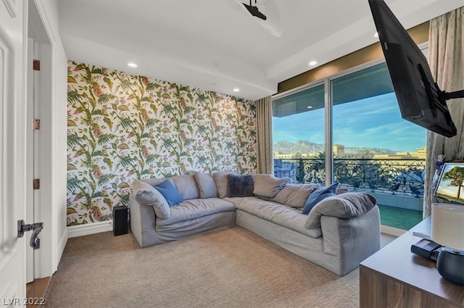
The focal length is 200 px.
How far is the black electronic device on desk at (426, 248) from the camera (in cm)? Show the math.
Edge pixels: (411, 245), (438, 255)
Physical size ≈ 15.5 cm
Size in the image = √((438 − 411)² + (255 − 245)²) = 29 px
Distance from the camera = focal length × physical size ÷ size in the image = 200 × 15.5 ÷ 29 = 106.9 cm
